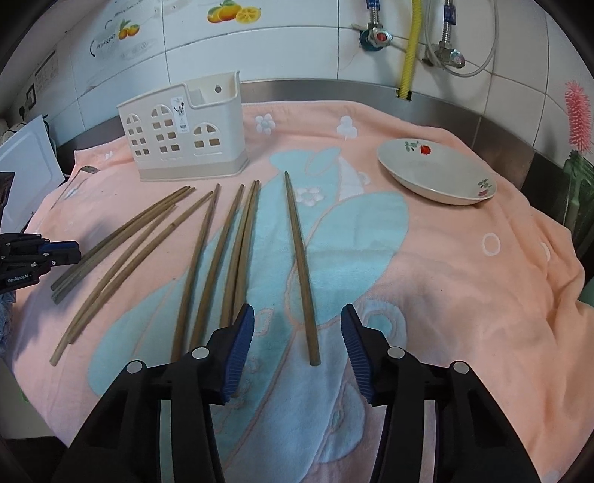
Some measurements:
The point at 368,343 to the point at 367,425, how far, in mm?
67

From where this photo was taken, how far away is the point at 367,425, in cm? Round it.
10

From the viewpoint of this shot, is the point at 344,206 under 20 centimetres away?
Nope

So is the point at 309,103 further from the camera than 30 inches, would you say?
Nope

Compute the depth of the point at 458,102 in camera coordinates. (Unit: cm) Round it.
31

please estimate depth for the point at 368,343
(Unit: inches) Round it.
3

